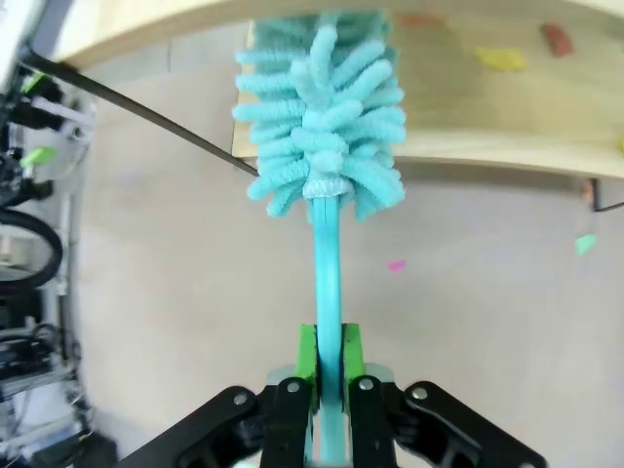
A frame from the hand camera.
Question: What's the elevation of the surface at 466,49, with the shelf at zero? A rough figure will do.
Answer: Its height is 0 mm.

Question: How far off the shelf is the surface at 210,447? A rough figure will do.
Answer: Its height is 177 mm.

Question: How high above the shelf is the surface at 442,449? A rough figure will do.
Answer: Its height is 160 mm.

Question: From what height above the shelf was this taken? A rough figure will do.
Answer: The camera is at 255 mm.

